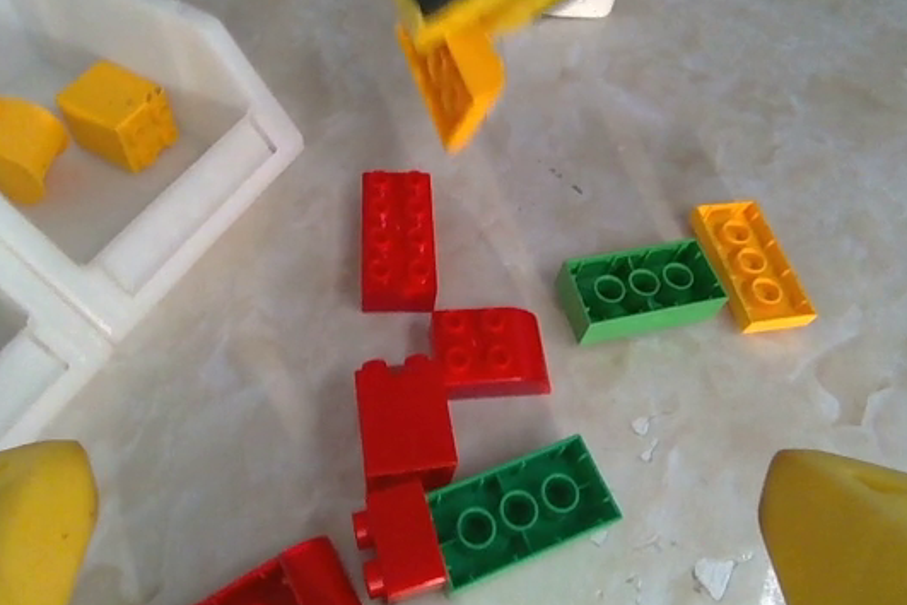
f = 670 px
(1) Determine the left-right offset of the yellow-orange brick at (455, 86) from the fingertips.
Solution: Right: 0.011 m
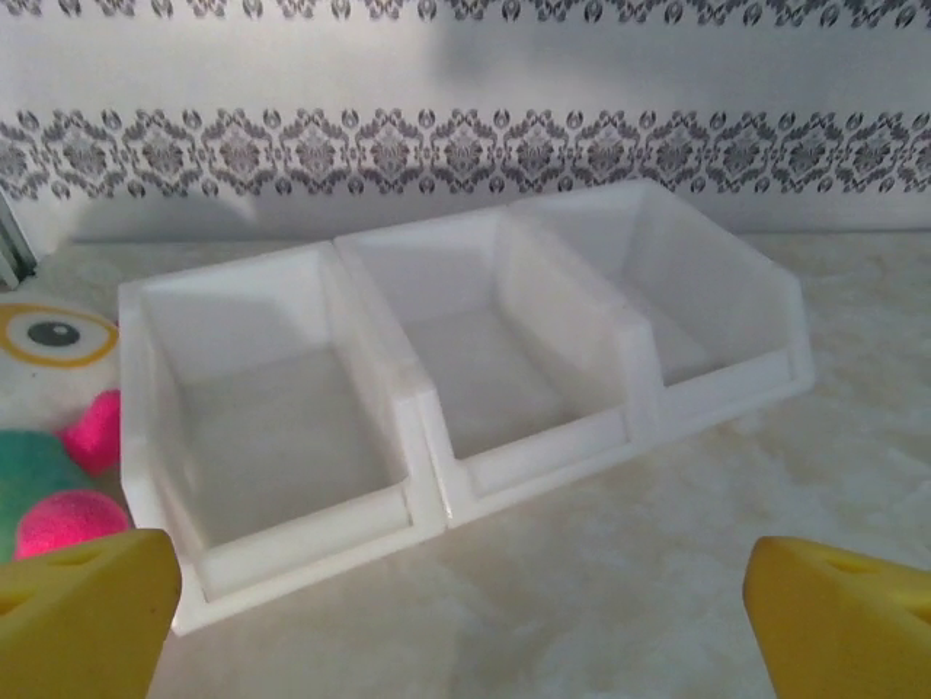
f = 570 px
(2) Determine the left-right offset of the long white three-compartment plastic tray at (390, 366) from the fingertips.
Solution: Left: 0.033 m
